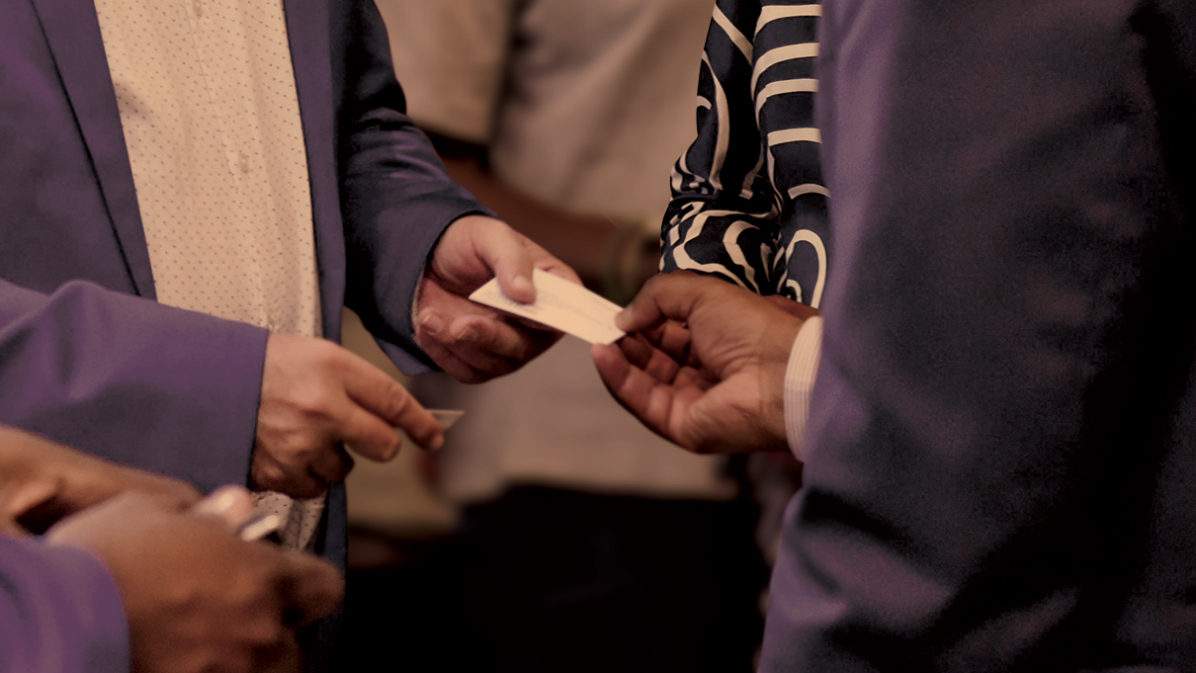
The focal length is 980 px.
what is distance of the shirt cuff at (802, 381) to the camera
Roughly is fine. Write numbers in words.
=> five hundred six millimetres
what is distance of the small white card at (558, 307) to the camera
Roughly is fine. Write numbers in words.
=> five hundred sixty-four millimetres
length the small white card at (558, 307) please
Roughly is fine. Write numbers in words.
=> eighty-seven millimetres
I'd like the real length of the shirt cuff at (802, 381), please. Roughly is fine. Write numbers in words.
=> seventy-one millimetres
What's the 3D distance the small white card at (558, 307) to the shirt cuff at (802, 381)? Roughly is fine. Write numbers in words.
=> one hundred forty-six millimetres
